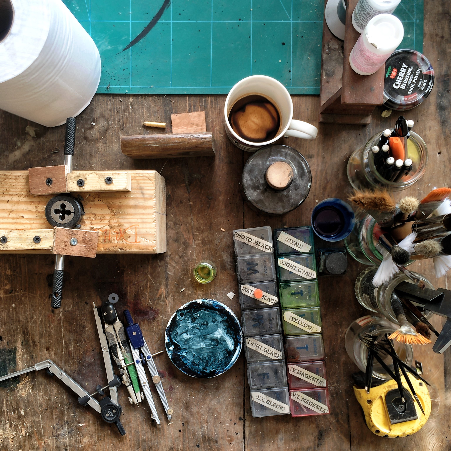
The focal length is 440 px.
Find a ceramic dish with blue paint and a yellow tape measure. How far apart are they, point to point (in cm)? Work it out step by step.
Ceramic dish with blue paint: pixel (203, 338), depth ≈ 55.8 cm
Yellow tape measure: pixel (393, 409), depth ≈ 54.2 cm
Gap in the image plane ≈ 25.0 cm
Depth gap = 55.8 - 54.2 = 1.6 cm
Distance = sqrt(gap in the image plane^2 + depth gap^2) = sqrt(25.0^2 + 1.6^2) = 25.1 cm
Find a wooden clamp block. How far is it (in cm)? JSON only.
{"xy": [73, 178], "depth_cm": 48.5}
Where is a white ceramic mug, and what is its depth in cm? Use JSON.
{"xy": [278, 102], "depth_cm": 52.4}
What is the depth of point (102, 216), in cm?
50.5
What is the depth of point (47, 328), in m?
0.57
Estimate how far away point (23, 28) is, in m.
0.43
